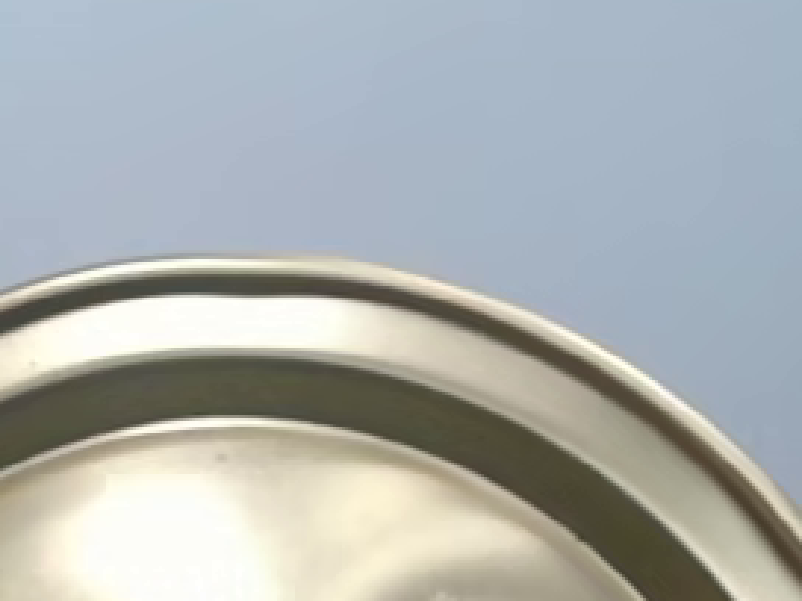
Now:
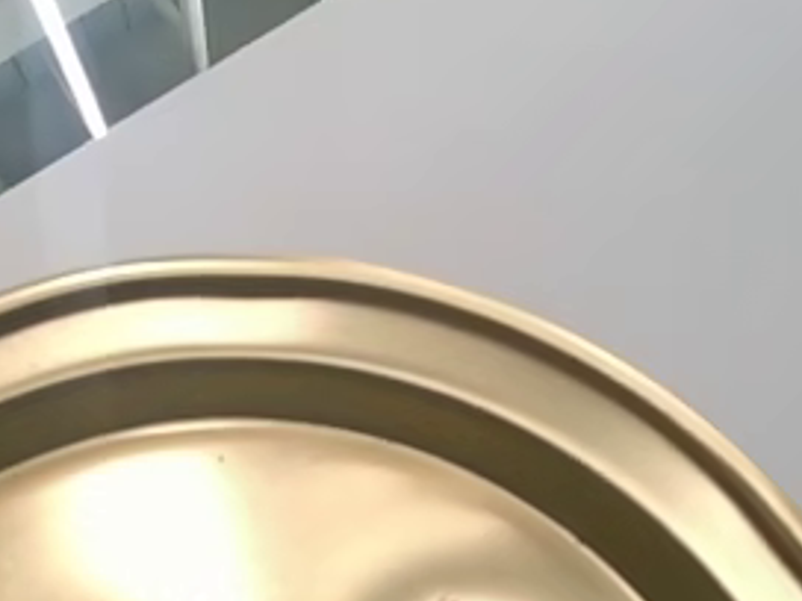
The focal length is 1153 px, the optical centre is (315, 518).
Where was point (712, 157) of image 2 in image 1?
out of view
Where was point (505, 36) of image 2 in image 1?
out of view
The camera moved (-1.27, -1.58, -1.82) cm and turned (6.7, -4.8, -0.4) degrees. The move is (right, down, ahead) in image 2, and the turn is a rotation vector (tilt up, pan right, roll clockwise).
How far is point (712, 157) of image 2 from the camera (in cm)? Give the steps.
Same point in image 1: out of view, so can't triangulate
Estimated depth ~ 34.7 cm
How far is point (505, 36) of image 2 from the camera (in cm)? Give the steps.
Same point in image 1: out of view, so can't triangulate
Estimated depth ~ 36.7 cm
